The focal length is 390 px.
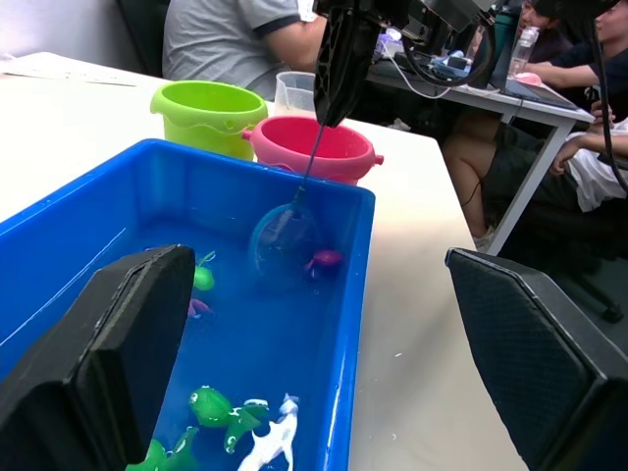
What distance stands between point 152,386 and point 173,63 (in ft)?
3.152

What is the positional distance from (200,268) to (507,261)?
22.5 centimetres

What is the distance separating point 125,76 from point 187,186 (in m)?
0.517

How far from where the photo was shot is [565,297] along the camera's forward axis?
6.6cm

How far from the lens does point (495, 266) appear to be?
0.078 meters

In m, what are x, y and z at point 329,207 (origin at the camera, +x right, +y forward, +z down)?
(0.012, 0.284, -0.021)

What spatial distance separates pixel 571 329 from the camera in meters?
0.060

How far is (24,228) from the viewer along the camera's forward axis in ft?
0.644

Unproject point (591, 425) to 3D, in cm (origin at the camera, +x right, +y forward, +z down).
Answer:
(4.1, 5.6, 2.8)

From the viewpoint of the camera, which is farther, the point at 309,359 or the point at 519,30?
the point at 519,30

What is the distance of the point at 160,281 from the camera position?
72 mm

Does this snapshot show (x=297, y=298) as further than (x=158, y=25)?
No

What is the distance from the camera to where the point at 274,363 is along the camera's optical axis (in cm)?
22.2

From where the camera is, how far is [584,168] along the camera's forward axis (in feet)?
4.031

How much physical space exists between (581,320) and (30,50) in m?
0.927

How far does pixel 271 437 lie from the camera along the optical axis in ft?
0.599

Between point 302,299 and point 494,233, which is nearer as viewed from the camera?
point 302,299

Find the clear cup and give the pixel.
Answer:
(293, 92)
